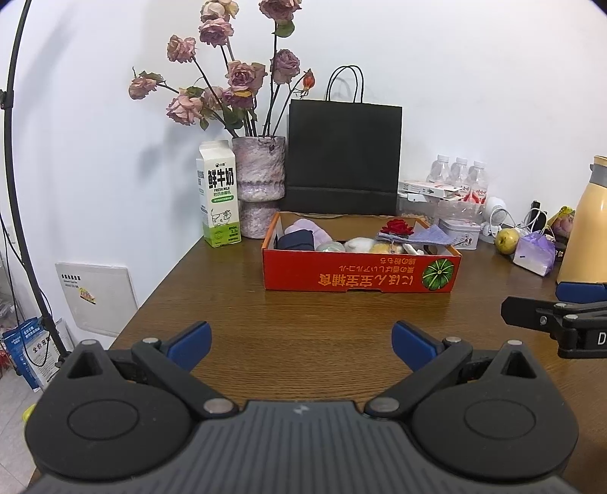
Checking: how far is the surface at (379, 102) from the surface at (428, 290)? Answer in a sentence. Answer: Going straight from the surface at (379, 102) to the surface at (428, 290) covers 49.6 cm.
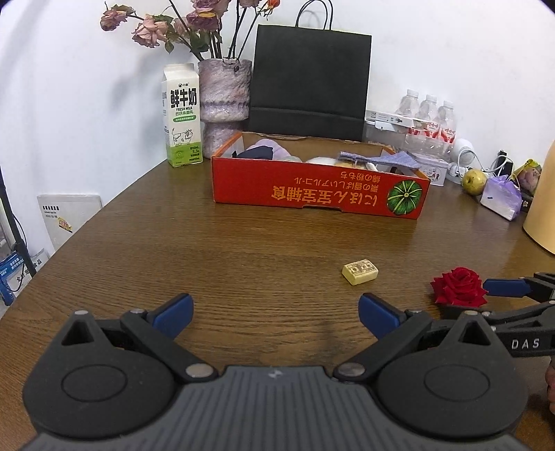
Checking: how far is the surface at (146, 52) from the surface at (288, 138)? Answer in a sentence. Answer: Going straight from the surface at (146, 52) to the surface at (288, 138) covers 49.8 cm.
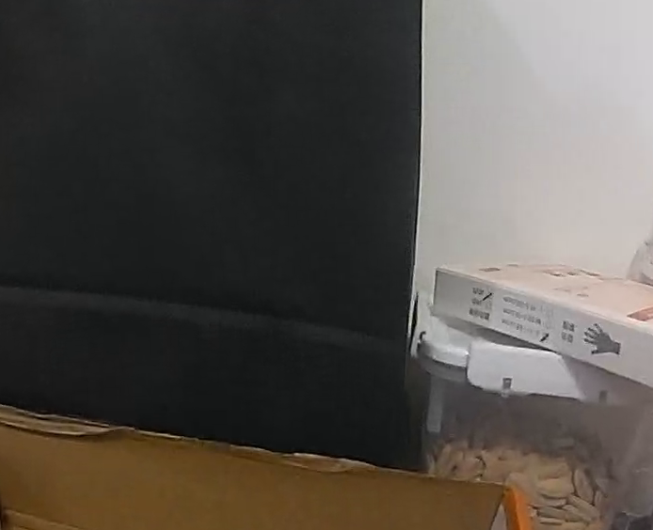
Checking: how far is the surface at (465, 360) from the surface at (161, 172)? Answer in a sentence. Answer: Going straight from the surface at (465, 360) to the surface at (161, 172) covers 15.1 cm.
